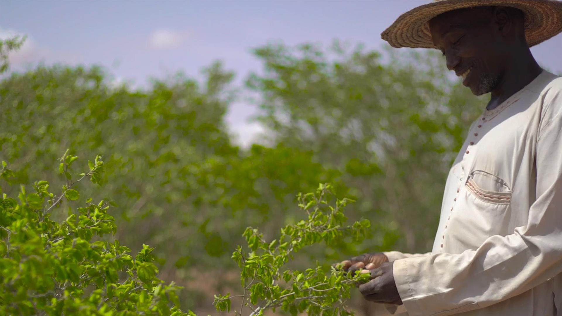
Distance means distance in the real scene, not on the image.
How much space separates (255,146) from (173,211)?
7.26 ft

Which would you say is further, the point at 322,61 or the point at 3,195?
the point at 322,61

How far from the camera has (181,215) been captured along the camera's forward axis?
12070 mm

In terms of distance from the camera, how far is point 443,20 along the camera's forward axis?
2.53m

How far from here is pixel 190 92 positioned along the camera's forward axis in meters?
15.5

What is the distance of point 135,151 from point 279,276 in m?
8.03

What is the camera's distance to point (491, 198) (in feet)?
7.13

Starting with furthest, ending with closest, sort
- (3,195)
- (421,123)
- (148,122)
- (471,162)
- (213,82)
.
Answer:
1. (213,82)
2. (421,123)
3. (148,122)
4. (471,162)
5. (3,195)

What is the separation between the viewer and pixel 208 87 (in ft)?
53.2

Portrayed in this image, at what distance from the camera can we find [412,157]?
14055mm

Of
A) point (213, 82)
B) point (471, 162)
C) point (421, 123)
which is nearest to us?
point (471, 162)

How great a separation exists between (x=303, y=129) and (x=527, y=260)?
1292 cm

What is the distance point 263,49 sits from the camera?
15.0 meters

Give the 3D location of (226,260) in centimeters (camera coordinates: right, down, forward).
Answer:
(-126, 237, 1328)

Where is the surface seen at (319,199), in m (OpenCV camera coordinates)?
(0.18, 0.19, 2.65)

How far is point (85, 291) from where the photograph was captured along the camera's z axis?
7.94 meters

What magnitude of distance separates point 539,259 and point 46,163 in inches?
269

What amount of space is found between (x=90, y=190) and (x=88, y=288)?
1574mm

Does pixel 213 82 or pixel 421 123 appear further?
pixel 213 82

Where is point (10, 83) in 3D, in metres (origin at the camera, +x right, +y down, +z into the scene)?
(-3.60, -0.99, 7.67)

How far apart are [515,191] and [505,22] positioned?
0.76 meters

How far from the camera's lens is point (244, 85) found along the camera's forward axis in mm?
15664

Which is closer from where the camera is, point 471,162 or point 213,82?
point 471,162
